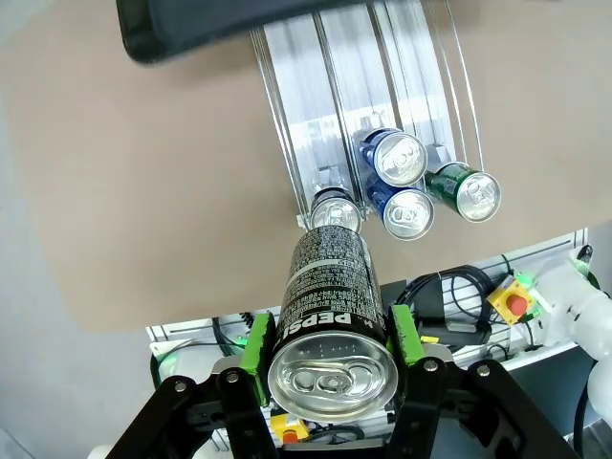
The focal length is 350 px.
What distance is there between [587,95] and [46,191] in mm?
929

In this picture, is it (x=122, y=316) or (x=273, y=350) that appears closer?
(x=273, y=350)

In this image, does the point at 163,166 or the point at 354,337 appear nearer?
the point at 354,337

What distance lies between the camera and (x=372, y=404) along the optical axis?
0.388ft

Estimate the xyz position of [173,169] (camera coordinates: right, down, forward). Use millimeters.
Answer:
(-187, -90, 464)

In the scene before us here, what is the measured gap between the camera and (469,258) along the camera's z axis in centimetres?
49.2

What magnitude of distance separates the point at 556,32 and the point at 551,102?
0.121m

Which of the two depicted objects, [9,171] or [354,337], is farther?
[9,171]

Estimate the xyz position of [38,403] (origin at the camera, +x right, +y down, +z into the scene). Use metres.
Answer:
(-2.082, 1.327, 1.884)

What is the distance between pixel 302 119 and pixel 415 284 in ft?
1.309

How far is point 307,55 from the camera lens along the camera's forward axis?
405mm

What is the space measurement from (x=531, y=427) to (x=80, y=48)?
0.631 meters

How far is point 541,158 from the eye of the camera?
1.440ft

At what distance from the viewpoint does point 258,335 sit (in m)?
0.134

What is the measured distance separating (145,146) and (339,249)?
39.1 cm

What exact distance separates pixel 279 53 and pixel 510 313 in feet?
2.035

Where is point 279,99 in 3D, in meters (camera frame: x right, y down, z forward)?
(-0.033, -0.173, 0.428)

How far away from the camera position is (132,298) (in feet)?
1.748

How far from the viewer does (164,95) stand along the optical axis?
43.1 centimetres

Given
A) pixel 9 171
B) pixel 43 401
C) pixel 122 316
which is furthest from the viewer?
pixel 43 401

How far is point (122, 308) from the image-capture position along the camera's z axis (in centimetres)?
54.0

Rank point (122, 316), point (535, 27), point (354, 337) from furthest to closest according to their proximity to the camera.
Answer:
1. point (122, 316)
2. point (535, 27)
3. point (354, 337)

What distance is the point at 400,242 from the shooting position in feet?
1.599
